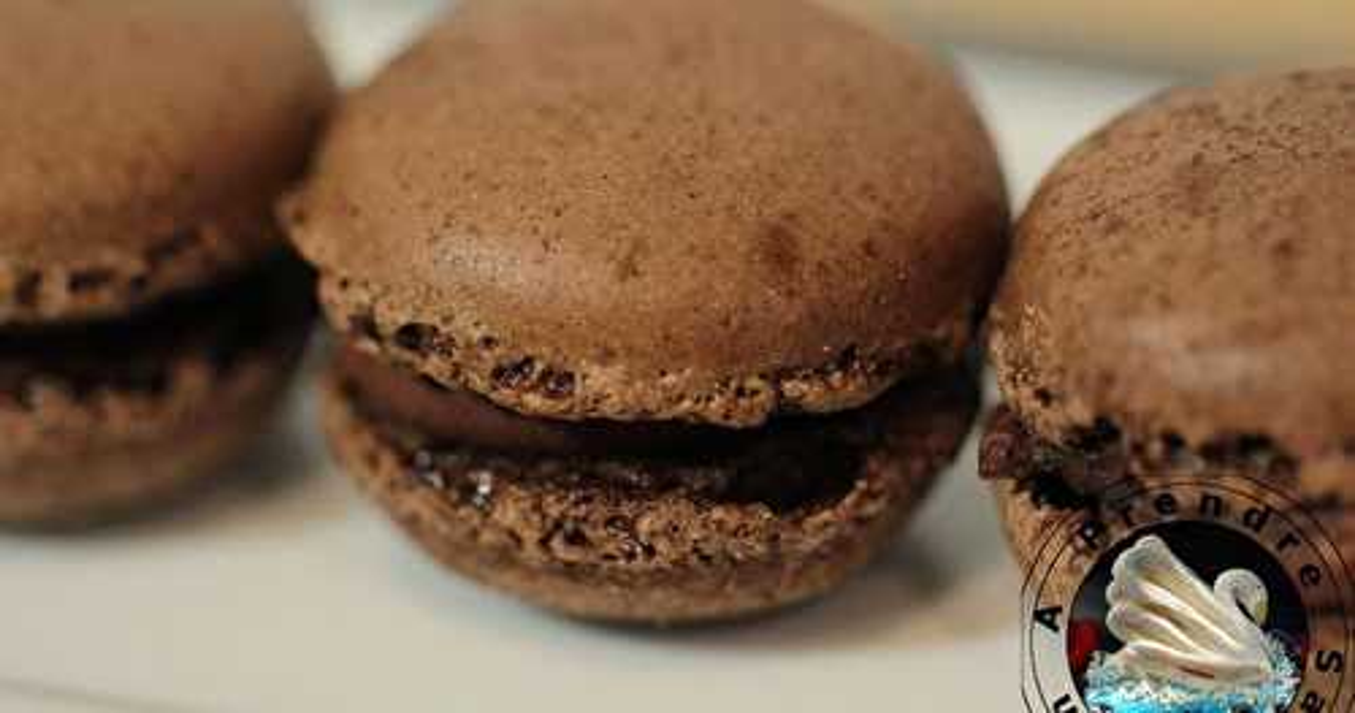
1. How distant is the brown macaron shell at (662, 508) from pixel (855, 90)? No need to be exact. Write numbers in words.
three centimetres
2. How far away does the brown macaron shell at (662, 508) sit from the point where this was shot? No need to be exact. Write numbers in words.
sixteen centimetres
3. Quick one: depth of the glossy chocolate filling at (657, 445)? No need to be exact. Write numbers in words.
sixteen centimetres
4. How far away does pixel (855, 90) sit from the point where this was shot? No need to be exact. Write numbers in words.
seventeen centimetres
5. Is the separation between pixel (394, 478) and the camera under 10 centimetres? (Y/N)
N
